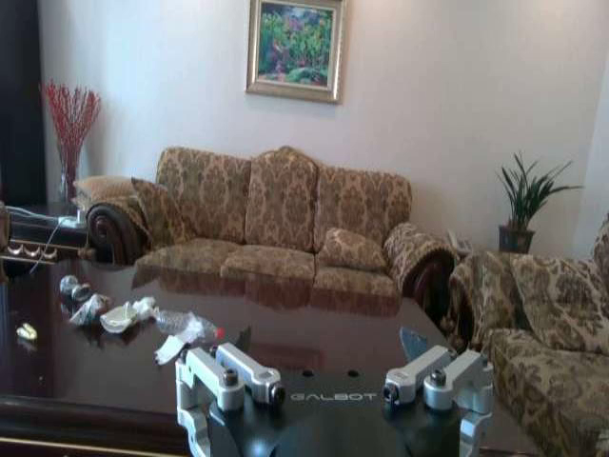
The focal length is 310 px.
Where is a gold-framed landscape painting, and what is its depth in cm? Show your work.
Position in the image: (295, 57)
Edge pixels: (249, 47), (341, 51)
Size in the image = √((341 - 249)² + (51 - 47)²) = 92 px
Real size ≈ 79.7 cm
Depth = focal length · real size / size in the image = 310 · 79.7 / 92 = 268.6 cm
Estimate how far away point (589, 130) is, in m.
2.694
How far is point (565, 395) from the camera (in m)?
1.077
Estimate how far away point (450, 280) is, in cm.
174.8
